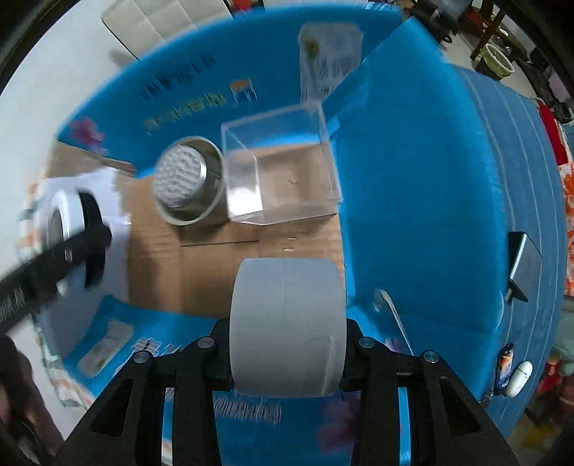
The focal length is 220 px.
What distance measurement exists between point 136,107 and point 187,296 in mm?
183

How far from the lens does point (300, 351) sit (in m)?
0.071

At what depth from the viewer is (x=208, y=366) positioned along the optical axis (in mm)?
71

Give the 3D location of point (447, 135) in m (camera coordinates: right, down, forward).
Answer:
(0.073, -0.048, 0.070)

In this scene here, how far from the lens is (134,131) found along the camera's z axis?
16.5 cm

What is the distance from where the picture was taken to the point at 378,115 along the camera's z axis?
4.33 inches

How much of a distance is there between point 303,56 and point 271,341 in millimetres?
173

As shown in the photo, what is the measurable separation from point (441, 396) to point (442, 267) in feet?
0.195

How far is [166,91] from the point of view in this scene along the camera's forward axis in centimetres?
13.2

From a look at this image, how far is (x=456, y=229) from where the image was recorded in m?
0.075

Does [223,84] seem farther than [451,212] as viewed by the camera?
Yes

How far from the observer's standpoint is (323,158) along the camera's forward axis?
0.161 meters

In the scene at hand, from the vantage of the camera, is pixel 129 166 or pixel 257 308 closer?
pixel 257 308

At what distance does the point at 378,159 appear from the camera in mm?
120

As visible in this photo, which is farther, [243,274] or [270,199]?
[270,199]

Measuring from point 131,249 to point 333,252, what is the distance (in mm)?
196

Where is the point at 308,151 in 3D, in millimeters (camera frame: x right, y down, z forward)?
(19, -74, 165)

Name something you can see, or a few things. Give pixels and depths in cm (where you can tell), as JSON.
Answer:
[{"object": "cube", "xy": [280, 165], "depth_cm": 16.9}, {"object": "jar", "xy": [190, 183], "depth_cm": 12.8}, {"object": "compact", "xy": [65, 229]}]
